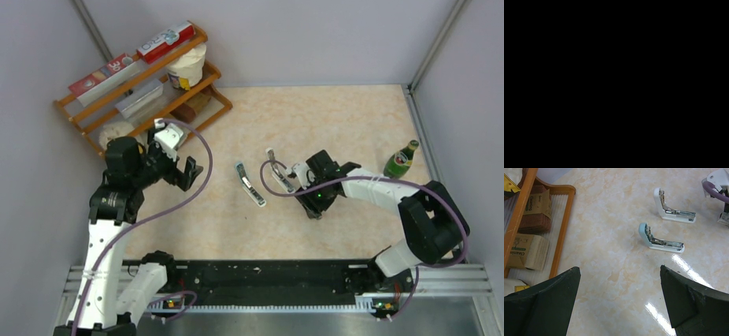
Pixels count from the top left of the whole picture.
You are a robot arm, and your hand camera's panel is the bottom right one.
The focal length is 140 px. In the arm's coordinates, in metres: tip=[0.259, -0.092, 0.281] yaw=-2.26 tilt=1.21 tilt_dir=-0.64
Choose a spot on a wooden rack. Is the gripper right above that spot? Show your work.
Wooden rack: at (563, 231)
Spot straight below the gripper: (633, 288)
Error right in the picture ≈ -0.219 m
Error up in the picture ≈ 0.182 m
Picture right, in the arm's axes = (cos(yaw), sin(yaw)) = (cos(-2.26), sin(-2.26)) = (-0.636, -0.772)
Picture up, in the arm's axes = (-sin(yaw), cos(yaw)) = (0.772, -0.636)
Move = error right × picture right + error up × picture up = -0.219 × (-0.636, -0.772) + 0.182 × (0.772, -0.636) = (0.280, 0.053) m
New position = tip + move = (0.259, -0.092) + (0.280, 0.053) = (0.539, -0.039) m
Length of the move = √(0.280² + 0.053²) = 0.285 m
Lined up (within 0.02 m)? 0.285 ≥ 0.02, so no
